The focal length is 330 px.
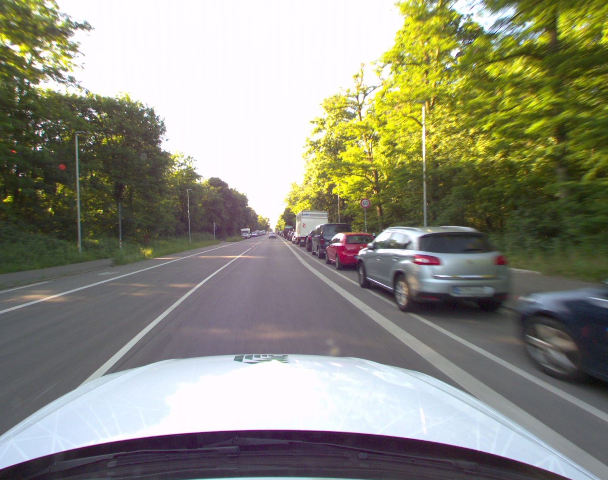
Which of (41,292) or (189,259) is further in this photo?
(189,259)

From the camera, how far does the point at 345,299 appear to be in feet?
25.1

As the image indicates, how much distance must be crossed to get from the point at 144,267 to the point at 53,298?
7685 mm

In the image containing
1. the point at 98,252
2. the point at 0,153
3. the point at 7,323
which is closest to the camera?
the point at 7,323

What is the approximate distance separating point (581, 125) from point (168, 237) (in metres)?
46.7

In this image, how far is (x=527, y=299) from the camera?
14.0ft

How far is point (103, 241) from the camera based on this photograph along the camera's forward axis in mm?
24382

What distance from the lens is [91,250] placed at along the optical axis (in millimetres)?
22255

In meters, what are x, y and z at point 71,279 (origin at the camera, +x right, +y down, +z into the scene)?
(-9.14, 1.54, 11.84)

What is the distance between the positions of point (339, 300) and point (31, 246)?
18465 mm

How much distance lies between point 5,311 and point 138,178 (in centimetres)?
2482

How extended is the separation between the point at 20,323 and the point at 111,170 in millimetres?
25987

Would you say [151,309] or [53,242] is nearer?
[151,309]

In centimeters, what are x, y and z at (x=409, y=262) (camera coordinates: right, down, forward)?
(187, 40, 644)

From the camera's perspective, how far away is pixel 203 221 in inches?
2637

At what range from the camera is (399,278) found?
22.2 feet

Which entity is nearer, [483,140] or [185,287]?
[185,287]

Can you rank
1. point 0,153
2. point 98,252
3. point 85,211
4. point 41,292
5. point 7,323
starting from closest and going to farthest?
point 7,323 → point 41,292 → point 0,153 → point 98,252 → point 85,211

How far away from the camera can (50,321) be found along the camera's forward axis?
557 cm

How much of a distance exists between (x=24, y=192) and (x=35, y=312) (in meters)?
16.3

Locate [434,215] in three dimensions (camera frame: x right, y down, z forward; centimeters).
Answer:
(824, -161, 2298)

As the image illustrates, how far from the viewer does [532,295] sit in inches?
168

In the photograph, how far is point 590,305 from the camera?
356cm
